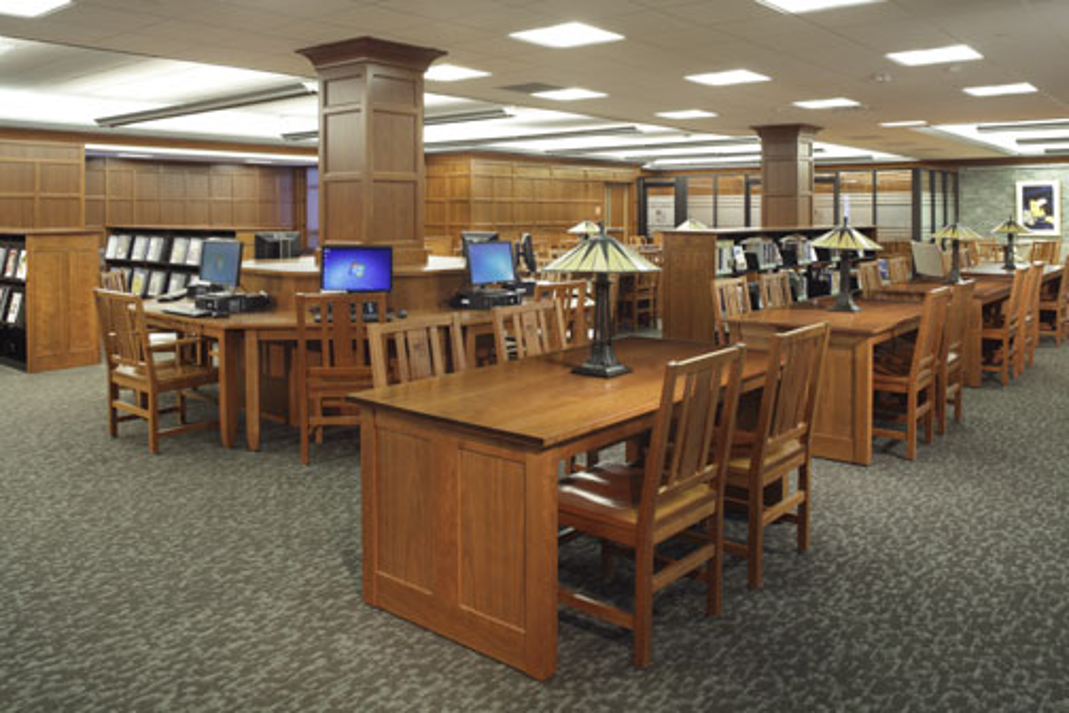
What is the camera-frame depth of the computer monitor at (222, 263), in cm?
644.1
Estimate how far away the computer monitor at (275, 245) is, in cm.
755.1
